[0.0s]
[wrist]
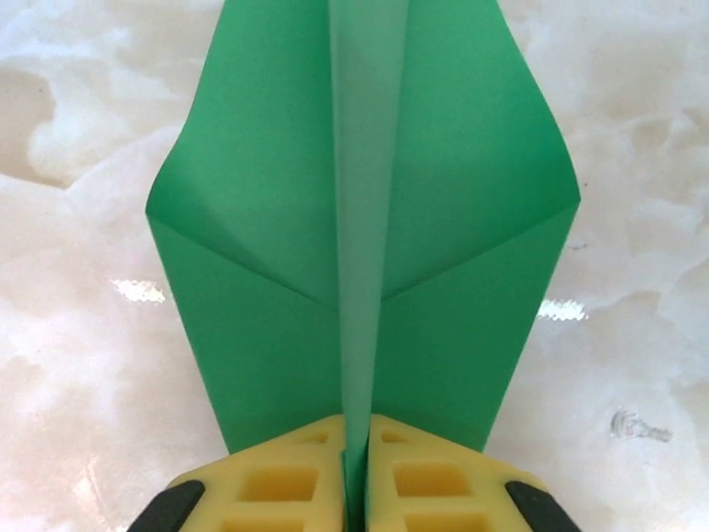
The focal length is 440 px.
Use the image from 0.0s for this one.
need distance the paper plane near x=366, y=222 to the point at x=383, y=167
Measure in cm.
1.2
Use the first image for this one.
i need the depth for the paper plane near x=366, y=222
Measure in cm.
9.2
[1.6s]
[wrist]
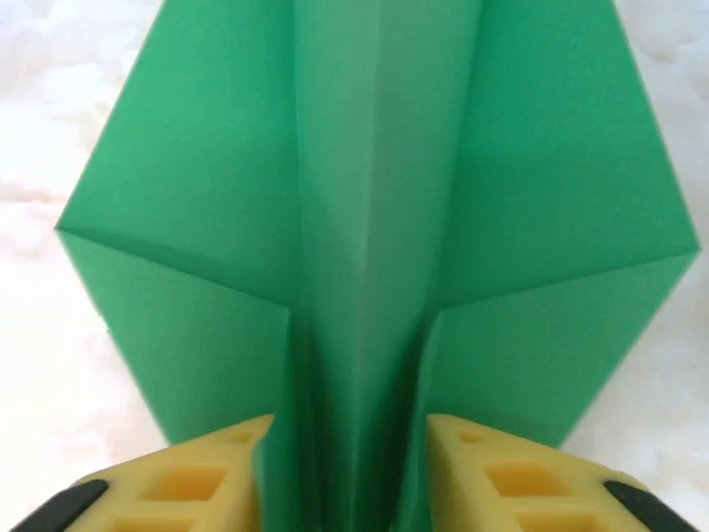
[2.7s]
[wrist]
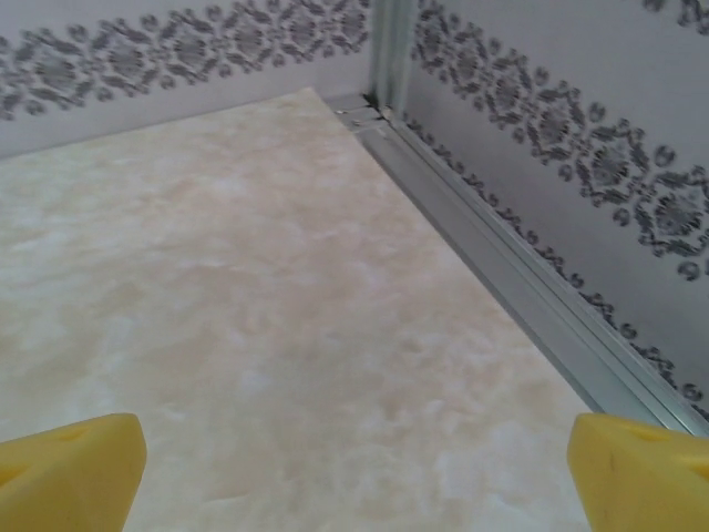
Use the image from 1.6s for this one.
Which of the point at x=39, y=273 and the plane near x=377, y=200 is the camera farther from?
point at x=39, y=273
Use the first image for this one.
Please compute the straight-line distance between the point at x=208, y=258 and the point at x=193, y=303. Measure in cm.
1.0
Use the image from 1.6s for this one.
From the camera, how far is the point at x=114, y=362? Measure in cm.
10.3
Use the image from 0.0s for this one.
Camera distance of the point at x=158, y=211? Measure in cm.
9.1
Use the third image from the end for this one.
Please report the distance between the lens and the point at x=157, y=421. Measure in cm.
9.5
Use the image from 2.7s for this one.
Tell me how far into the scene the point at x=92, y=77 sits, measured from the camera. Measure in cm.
39.5
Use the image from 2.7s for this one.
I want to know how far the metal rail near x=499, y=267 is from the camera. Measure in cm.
37.5
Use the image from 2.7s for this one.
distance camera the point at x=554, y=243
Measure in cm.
39.5
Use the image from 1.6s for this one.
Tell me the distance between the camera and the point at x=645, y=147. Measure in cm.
9.1
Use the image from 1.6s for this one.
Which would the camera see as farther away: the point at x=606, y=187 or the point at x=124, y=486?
point at x=606, y=187
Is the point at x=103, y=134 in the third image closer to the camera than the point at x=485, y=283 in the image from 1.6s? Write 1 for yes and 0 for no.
0
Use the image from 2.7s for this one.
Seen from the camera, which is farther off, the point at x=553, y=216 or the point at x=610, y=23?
point at x=553, y=216
